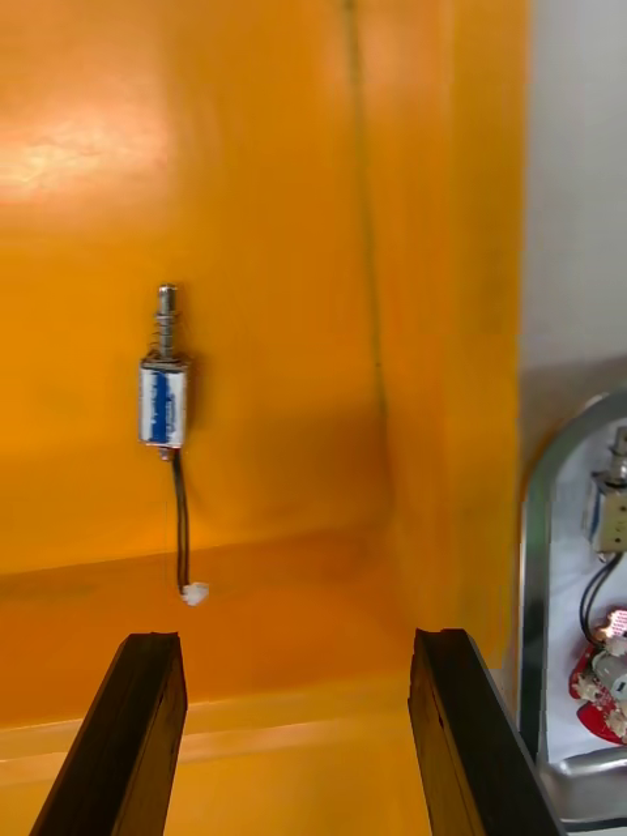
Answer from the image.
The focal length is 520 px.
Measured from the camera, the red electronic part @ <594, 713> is 25 centimeters away.
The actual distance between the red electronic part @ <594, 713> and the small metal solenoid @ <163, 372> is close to 26 centimeters.
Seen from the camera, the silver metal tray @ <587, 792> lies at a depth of 27 centimeters.
